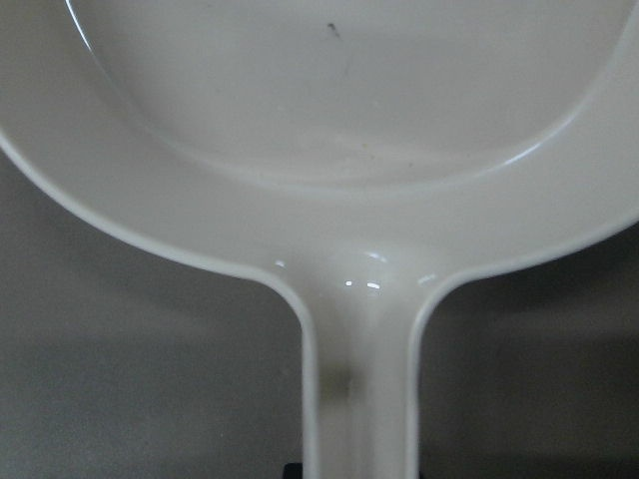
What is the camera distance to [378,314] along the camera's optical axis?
5.75 inches

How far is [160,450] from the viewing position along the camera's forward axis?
0.193 meters

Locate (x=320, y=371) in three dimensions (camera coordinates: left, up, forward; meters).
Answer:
(0.000, -0.040, 0.143)

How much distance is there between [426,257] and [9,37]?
15.0 cm

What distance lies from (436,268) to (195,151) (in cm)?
9.4

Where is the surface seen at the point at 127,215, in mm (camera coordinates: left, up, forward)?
(55, 8, 133)

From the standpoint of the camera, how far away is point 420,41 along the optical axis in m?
0.163

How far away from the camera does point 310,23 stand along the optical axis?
0.162m

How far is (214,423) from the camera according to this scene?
192 millimetres

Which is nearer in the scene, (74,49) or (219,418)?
(74,49)

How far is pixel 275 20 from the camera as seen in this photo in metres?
0.162

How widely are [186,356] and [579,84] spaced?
0.180 m

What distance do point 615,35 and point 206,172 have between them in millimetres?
153

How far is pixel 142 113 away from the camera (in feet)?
0.546

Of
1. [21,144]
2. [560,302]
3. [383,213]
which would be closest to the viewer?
[21,144]

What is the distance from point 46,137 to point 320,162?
0.285ft

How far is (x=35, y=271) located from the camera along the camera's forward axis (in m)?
0.182

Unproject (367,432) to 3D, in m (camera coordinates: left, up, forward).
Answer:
(-0.015, -0.059, 0.144)

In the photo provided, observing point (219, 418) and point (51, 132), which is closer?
point (51, 132)

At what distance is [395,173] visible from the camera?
0.167 m

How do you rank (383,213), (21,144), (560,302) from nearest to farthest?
(21,144), (383,213), (560,302)

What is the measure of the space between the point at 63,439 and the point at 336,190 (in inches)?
6.08

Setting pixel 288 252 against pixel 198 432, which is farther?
pixel 198 432
